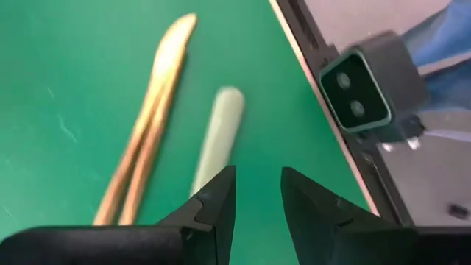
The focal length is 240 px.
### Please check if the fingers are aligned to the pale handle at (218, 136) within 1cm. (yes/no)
No.

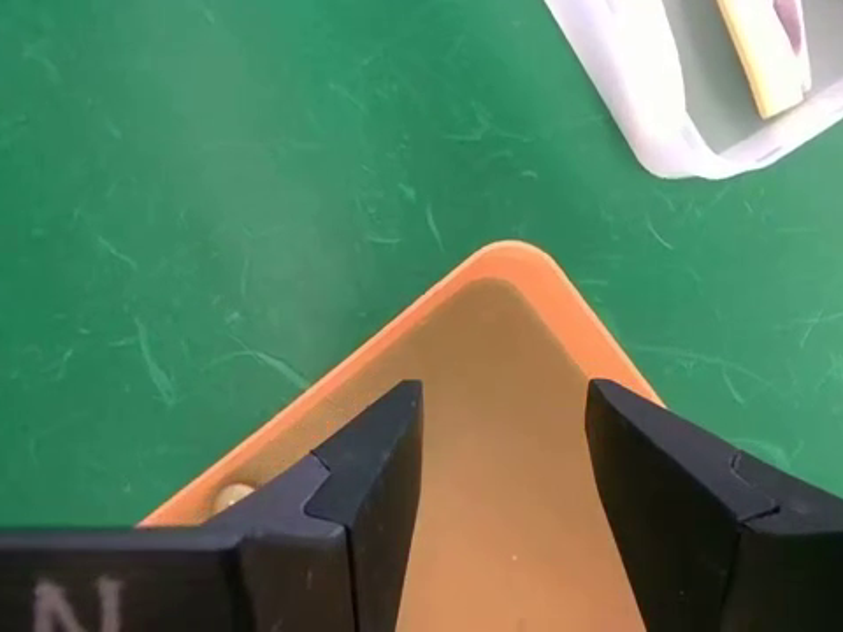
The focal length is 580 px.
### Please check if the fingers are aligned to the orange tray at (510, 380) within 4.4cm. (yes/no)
No.

